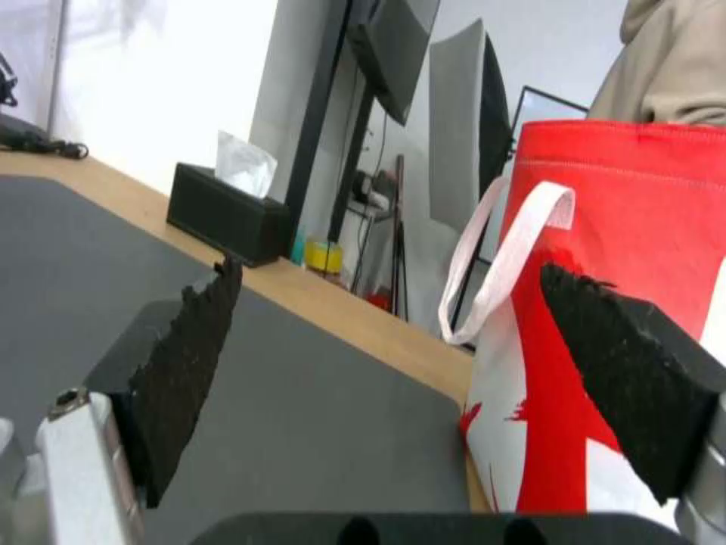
> If I'm looking through this camera, how far away is the surface at x=475, y=501?
(1) 22.8 centimeters
(2) 38.9 centimeters
(3) 13.4 centimeters
(4) 7.8 centimeters
2
> closer to camera: the mat seen at x=303, y=394 or the surface at x=407, y=299?
(1) the mat seen at x=303, y=394
(2) the surface at x=407, y=299
1
> Give the depth of the bag seen at x=628, y=228 relative to the camera.
(1) 22.9 centimeters
(2) 71.3 centimeters
(3) 40.4 centimeters
(4) 13.0 centimeters
1
> Depth estimate for the surface at x=110, y=104, please.
(1) 142.6 centimeters
(2) 92.4 centimeters
(3) 220.1 centimeters
(4) 59.9 centimeters
2
> Which object has the greater depth, the surface at x=541, y=489 or the surface at x=339, y=163?
(1) the surface at x=339, y=163
(2) the surface at x=541, y=489
1
> Tell me the distance between the camera and the surface at x=290, y=54.
(1) 66.1 centimeters
(2) 92.5 centimeters
2
> In this picture, how far from the camera is the surface at x=666, y=45?
(1) 49.2 centimeters
(2) 86.0 centimeters
2
